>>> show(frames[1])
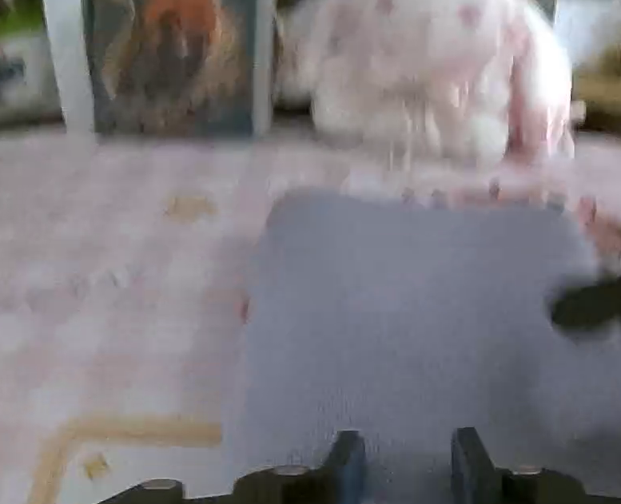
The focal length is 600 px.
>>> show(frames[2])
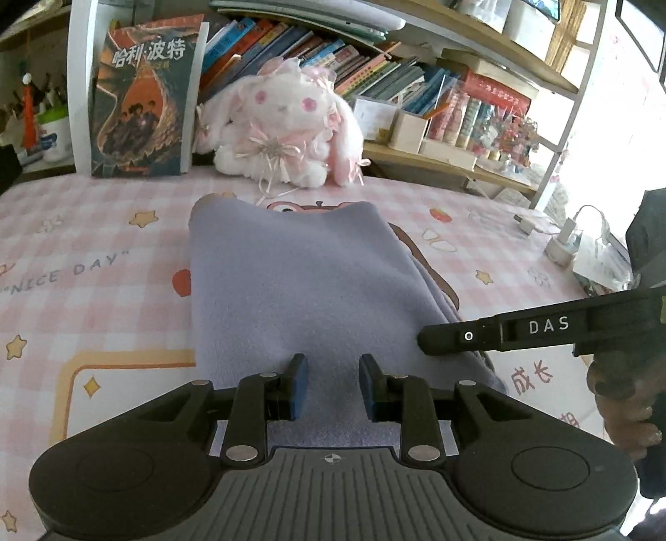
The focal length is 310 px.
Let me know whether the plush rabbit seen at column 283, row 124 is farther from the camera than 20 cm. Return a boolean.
true
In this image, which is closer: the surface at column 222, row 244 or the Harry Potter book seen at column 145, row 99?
the surface at column 222, row 244
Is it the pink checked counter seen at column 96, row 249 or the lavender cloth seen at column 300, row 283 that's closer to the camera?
the lavender cloth
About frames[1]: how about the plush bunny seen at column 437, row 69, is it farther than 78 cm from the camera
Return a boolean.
false
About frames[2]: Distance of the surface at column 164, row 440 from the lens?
5.9 cm
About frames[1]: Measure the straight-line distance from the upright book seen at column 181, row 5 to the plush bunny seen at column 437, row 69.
21.3 cm
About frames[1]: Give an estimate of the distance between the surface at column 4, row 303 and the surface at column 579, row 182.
41.6 cm
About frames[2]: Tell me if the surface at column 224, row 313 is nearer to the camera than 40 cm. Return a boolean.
true
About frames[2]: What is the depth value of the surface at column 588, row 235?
40.5 cm
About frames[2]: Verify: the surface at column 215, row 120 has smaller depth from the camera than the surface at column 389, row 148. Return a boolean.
true
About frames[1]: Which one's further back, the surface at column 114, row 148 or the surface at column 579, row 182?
the surface at column 114, row 148
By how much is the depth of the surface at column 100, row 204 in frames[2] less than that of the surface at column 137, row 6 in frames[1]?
16.6 cm
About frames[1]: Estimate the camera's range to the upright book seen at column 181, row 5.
45.4 cm
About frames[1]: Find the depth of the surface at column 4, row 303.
33.7 cm
